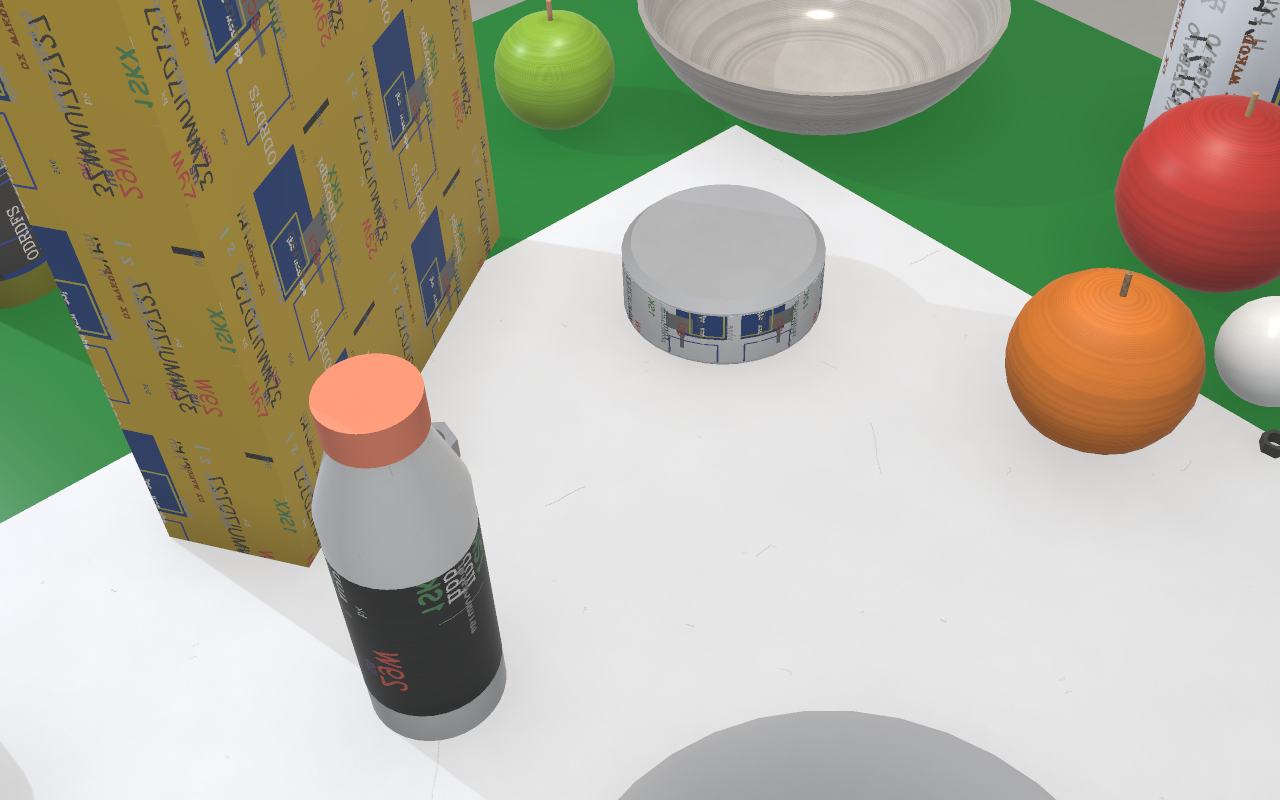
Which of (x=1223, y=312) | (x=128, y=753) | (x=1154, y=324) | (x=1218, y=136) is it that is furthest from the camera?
(x=1223, y=312)

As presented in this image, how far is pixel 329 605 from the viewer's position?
0.47 m

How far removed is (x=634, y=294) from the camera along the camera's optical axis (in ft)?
1.78

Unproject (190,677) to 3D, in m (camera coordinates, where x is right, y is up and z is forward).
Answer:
(-0.152, -0.094, 0.446)

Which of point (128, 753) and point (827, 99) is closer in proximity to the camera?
point (128, 753)

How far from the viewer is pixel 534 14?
25.47 inches

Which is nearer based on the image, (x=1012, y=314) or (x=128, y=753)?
(x=128, y=753)

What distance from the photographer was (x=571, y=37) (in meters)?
0.63

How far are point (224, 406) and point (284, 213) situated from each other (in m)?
0.07

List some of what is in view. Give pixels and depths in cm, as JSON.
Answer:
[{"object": "can", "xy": [723, 274], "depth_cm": 53.2}, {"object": "bowl", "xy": [824, 56], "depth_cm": 70.5}]

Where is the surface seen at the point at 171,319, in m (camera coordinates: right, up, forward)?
(-0.141, 0.024, 0.398)

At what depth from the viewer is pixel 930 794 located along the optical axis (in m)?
0.40

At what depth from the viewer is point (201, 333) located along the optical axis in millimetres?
399

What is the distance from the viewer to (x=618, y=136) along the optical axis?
66.5 centimetres

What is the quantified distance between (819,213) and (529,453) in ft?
0.64

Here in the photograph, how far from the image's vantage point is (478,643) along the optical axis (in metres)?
0.41

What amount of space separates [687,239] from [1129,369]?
184mm

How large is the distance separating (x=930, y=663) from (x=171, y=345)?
265mm
